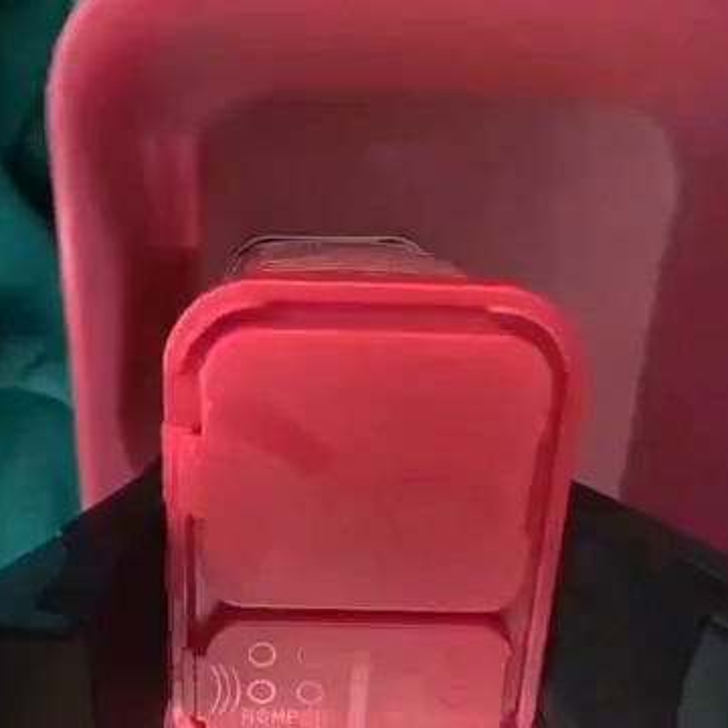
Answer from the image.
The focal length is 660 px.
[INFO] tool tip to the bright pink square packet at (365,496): 0.035 m
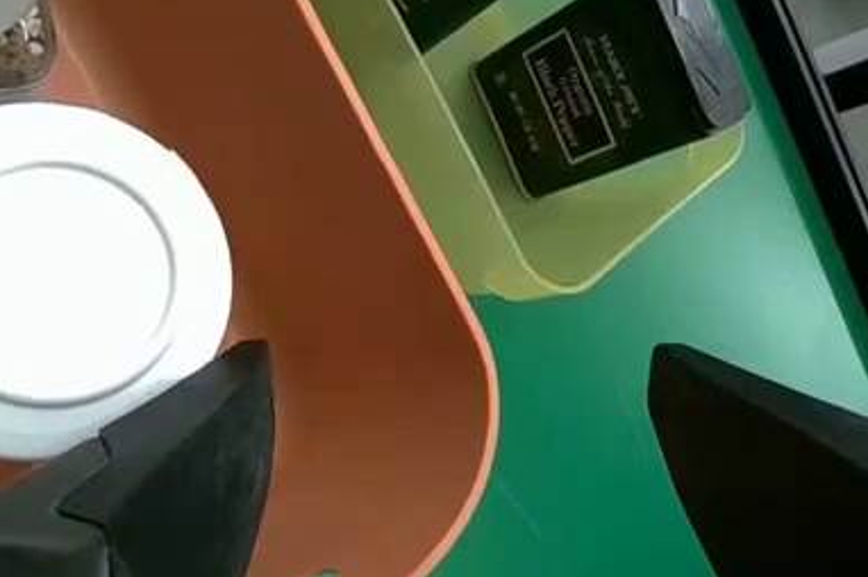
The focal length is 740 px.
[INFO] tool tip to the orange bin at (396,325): 0.068 m
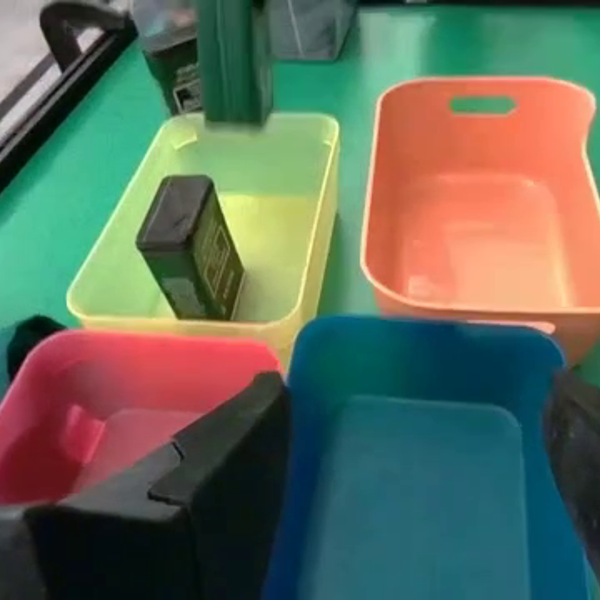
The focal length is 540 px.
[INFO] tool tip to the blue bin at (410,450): 0.191 m
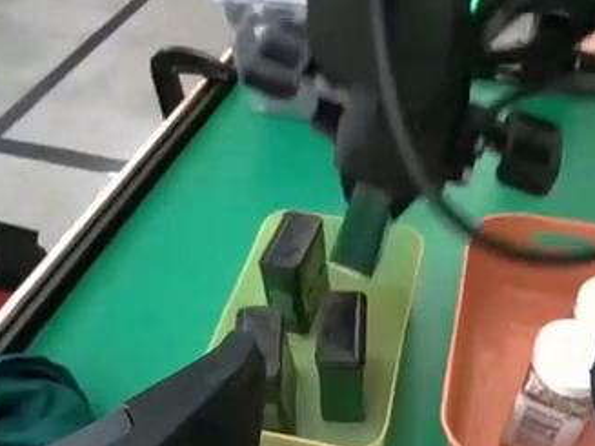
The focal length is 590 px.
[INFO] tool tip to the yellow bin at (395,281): 0.387 m
